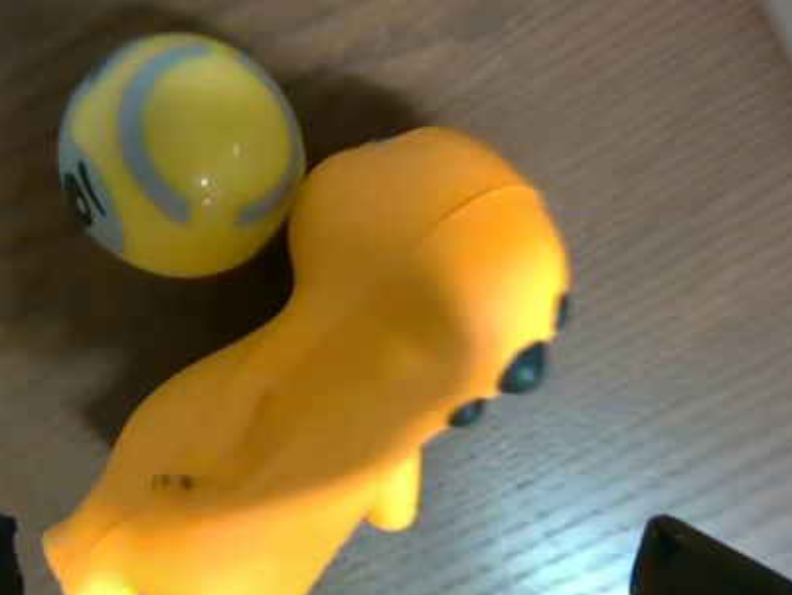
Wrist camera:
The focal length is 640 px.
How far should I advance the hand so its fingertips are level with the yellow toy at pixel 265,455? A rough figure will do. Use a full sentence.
Along the tool axis, the yellow toy at pixel 265,455 sits beyond the tool tip by 4cm.

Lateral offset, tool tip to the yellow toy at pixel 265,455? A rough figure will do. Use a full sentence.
In the left-right direction, the yellow toy at pixel 265,455 is displaced from the claw by 1cm to the left.

